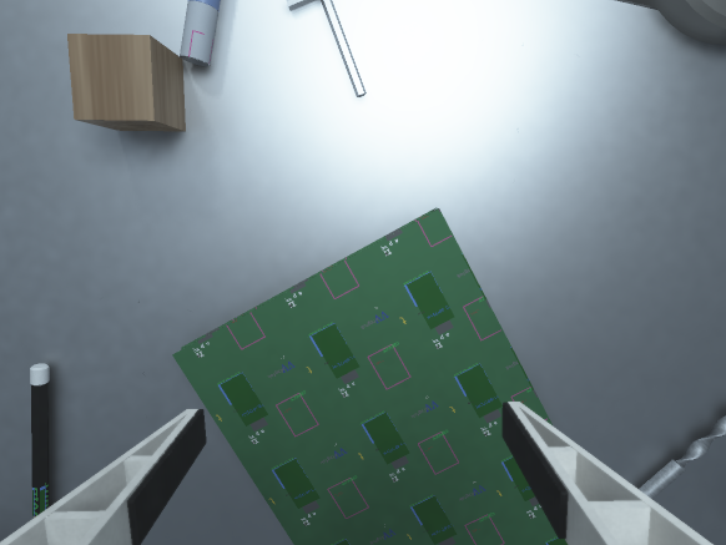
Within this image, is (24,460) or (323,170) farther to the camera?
(24,460)

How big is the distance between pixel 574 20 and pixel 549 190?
0.08 m

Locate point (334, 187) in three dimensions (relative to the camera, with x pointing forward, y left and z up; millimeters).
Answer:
(239, 15, 45)

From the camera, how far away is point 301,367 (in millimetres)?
243

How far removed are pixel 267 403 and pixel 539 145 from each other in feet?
0.65

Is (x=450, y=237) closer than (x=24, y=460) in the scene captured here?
Yes

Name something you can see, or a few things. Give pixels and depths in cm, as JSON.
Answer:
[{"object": "hex key", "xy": [336, 30], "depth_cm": 22.1}, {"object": "book", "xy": [381, 409], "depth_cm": 24.7}, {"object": "battery", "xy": [202, 14], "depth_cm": 21.2}, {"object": "block", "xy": [126, 82], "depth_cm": 19.7}, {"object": "pencil", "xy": [40, 437], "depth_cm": 25.6}]

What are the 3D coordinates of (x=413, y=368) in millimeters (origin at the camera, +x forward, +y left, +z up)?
(243, -27, -51)

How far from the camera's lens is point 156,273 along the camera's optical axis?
0.812 feet

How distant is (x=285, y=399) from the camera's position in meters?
0.25

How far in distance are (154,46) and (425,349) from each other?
0.19 m

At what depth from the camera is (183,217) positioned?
0.24 m

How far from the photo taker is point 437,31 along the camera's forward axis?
225mm

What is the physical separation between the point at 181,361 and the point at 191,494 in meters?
0.09

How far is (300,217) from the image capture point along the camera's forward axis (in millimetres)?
242

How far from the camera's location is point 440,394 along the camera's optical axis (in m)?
0.24

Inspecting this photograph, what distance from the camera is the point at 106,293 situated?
0.25 metres
